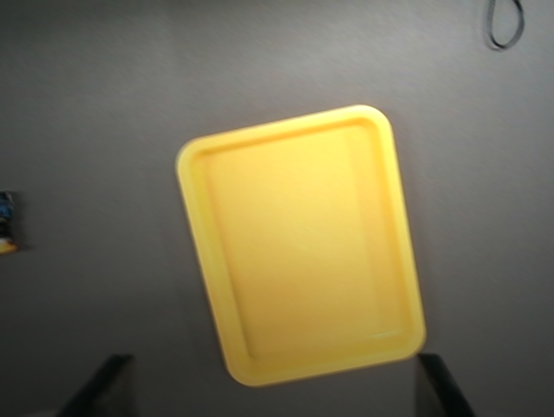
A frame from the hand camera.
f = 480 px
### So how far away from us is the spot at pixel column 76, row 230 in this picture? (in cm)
Estimated at 64.4cm.

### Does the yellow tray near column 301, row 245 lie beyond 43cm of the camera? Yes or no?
Yes

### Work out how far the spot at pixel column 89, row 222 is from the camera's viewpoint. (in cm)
Somewhere near 64.0cm.

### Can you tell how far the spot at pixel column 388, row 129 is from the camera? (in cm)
The depth is 56.4cm.

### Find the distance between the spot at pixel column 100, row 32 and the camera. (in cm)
Roughly 59.4cm.

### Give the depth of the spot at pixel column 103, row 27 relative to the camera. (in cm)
Roughly 59.3cm.

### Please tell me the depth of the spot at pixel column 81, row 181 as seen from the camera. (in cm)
It's about 63.1cm away.

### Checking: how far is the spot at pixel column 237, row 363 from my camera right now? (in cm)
That's 63.8cm.

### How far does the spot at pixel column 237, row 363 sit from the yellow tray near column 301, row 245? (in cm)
Roughly 18.0cm.

